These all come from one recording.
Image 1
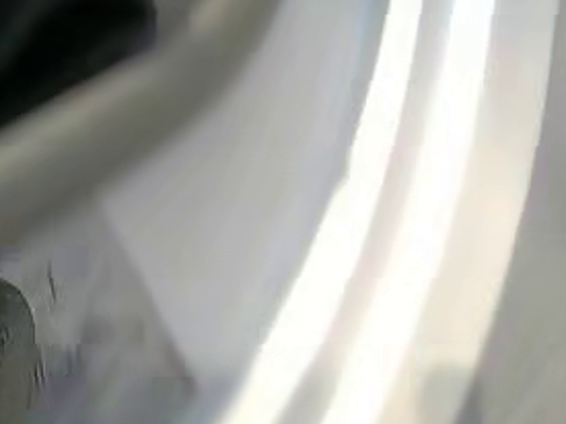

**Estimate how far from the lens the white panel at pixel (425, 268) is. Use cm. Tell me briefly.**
19.4 centimetres, roughly.

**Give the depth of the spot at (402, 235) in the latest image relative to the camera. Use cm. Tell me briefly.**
It's about 19.7 centimetres away.

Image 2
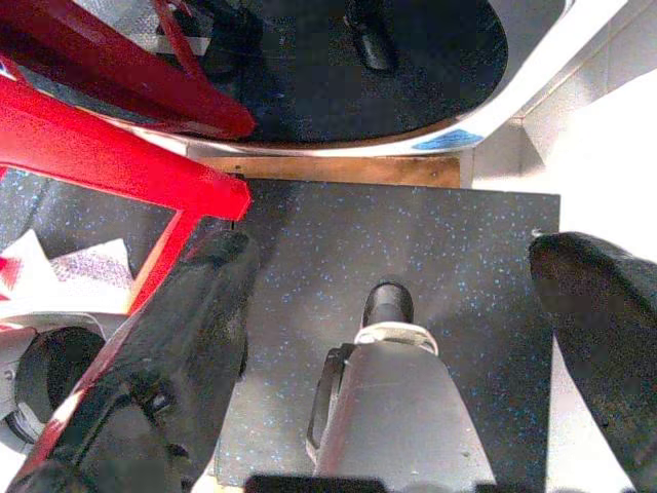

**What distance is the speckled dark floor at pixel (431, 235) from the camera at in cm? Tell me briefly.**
Approximately 63.2 centimetres.

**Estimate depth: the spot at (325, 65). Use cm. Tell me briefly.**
The spot at (325, 65) sits about 62.0 centimetres away.

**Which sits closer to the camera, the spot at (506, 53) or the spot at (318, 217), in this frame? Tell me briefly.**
The spot at (506, 53) is nearer.

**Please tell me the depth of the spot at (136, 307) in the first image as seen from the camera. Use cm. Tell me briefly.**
It's 16.3 centimetres away.

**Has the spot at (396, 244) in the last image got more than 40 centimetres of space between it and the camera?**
yep

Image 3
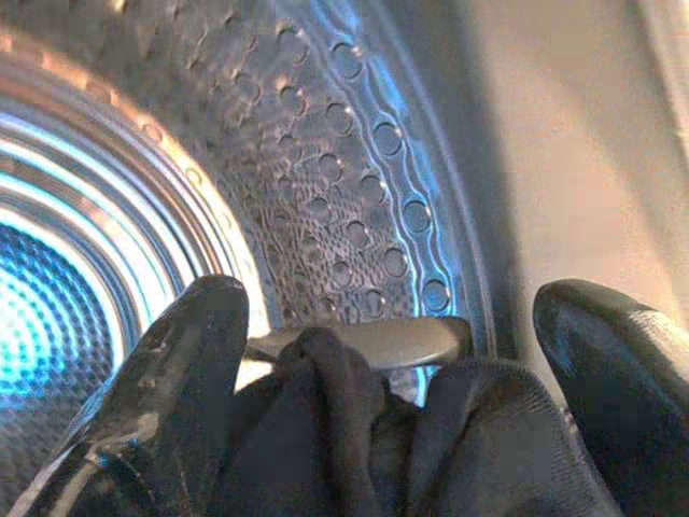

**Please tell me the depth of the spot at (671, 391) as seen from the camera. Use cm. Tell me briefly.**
Approximately 6.2 centimetres.

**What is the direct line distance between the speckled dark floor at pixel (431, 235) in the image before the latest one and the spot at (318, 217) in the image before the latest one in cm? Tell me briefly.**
17.6 centimetres

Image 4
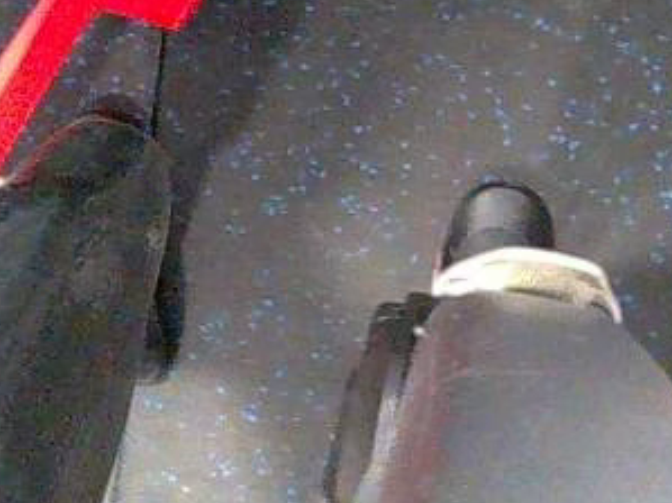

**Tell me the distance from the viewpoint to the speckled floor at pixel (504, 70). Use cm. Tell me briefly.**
Roughly 61.2 centimetres.

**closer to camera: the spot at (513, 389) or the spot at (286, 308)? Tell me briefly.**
That's the spot at (513, 389).

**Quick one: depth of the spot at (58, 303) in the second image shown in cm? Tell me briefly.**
70.5 centimetres from the camera.

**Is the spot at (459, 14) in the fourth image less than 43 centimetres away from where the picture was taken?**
nope

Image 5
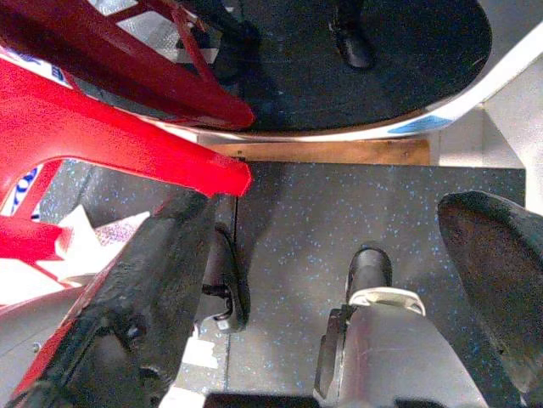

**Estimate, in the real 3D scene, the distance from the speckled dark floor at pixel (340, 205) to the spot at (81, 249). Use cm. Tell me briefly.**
That's roughly 57.0 centimetres.

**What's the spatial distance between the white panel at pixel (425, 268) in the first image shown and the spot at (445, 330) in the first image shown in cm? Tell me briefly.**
About 1.5 centimetres.

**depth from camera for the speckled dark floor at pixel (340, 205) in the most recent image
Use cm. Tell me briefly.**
Looks like 63.0 centimetres.

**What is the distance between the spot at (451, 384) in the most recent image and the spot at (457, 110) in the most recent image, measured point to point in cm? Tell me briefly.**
Close to 47.4 centimetres.

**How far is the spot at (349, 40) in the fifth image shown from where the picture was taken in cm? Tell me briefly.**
Depth: 57.8 centimetres.

